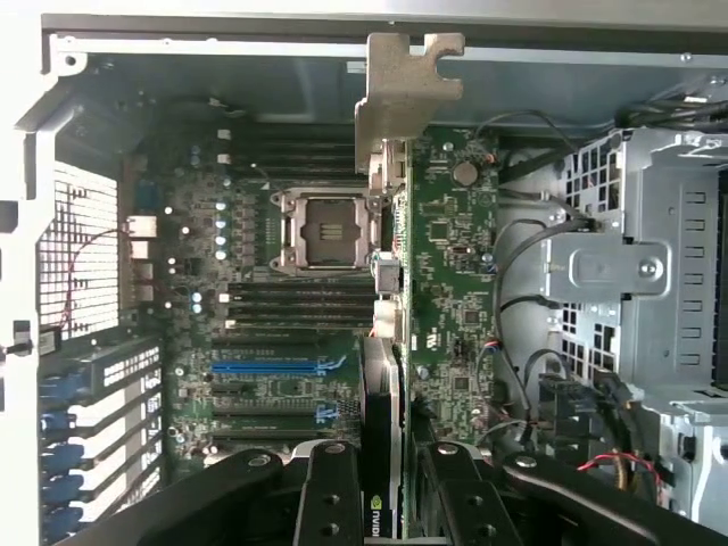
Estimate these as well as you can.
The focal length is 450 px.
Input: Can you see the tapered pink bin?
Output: No.
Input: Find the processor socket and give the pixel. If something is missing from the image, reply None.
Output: (324,232)
